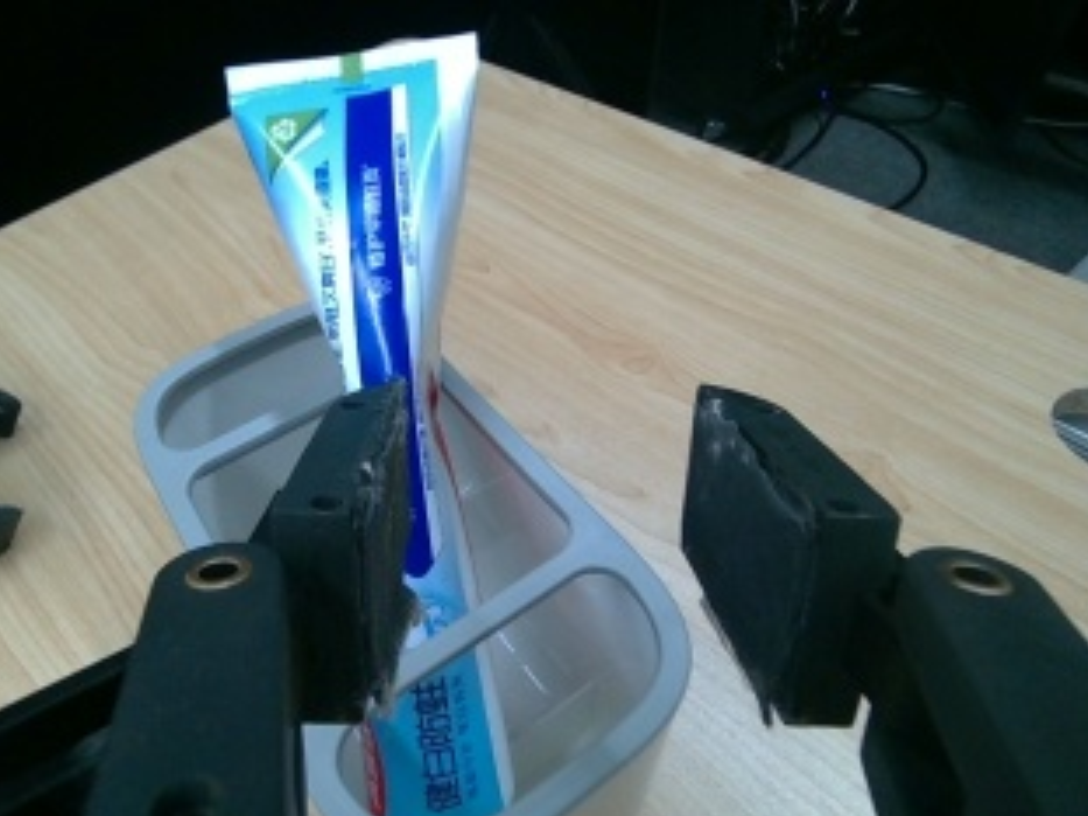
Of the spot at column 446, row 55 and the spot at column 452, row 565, the spot at column 446, row 55 is higher.
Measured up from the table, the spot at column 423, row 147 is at 16.8 cm.
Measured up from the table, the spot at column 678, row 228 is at 0.0 cm.
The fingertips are 16.4 cm off the table.
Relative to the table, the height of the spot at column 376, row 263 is 15.4 cm.
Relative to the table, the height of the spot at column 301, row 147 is 16.8 cm.
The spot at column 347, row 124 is 17.1 cm above the table.
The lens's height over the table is 25.4 cm.
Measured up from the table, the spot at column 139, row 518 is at 0.0 cm.
